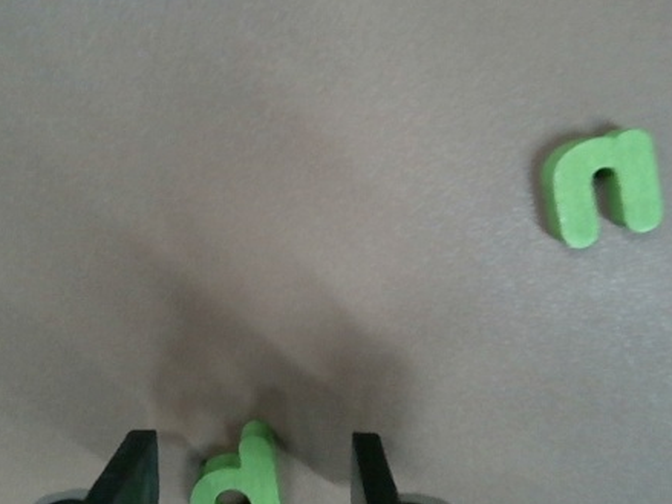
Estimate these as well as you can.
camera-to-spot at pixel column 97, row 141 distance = 0.141 m
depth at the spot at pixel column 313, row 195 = 0.145 m
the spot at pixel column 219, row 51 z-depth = 0.138 m
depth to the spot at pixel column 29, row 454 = 0.157 m
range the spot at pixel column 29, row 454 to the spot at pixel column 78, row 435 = 0.016 m
